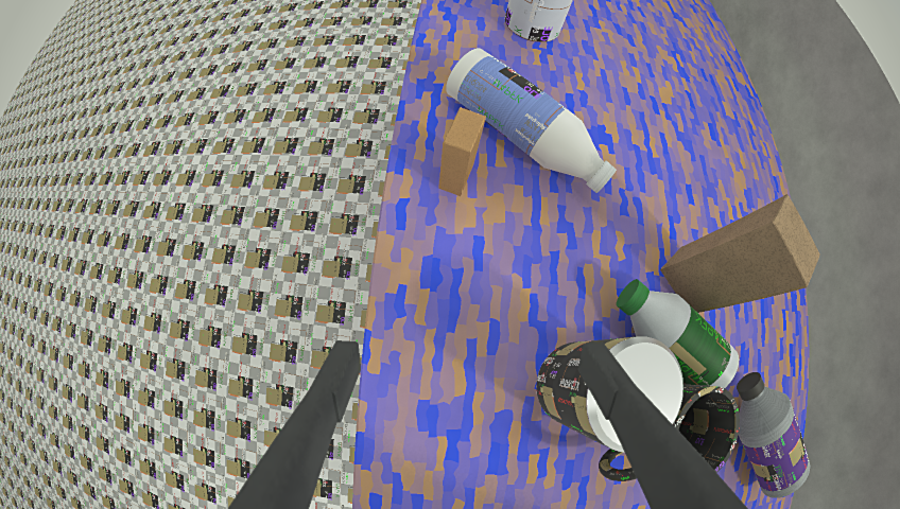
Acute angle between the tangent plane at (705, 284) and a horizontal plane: 90 degrees
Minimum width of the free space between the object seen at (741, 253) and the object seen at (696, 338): 1.3cm
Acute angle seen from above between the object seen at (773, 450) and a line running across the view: 56 degrees
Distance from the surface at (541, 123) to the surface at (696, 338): 23.0cm
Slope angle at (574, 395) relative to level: 90 degrees
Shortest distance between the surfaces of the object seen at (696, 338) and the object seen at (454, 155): 17.0cm
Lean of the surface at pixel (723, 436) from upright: 0 degrees
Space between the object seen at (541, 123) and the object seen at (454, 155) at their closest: 3.5cm
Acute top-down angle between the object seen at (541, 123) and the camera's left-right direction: 42 degrees
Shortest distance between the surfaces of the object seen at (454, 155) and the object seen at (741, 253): 21.4cm
